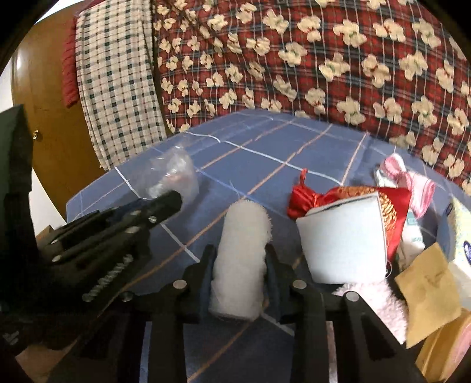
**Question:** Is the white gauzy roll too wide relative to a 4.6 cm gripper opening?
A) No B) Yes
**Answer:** A

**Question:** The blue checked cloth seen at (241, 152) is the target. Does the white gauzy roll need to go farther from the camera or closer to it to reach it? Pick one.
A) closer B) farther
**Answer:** B

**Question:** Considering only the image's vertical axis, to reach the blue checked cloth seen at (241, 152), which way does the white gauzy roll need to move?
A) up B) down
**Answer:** A

